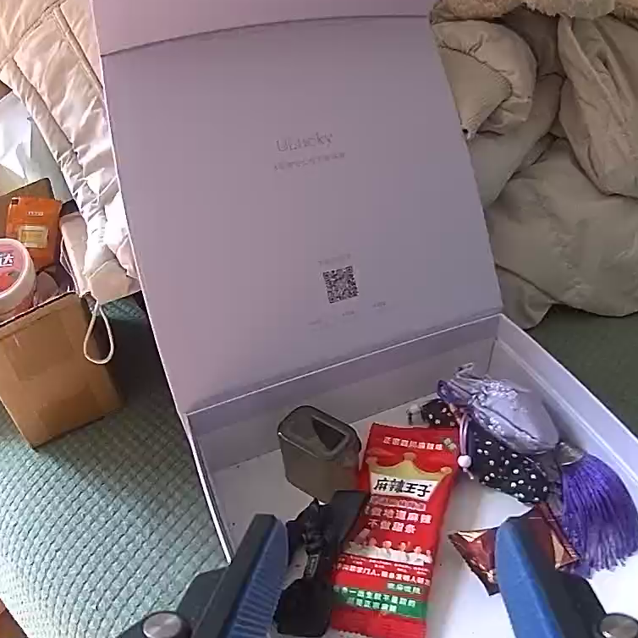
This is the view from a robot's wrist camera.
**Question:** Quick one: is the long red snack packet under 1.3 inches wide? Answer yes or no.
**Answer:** No.

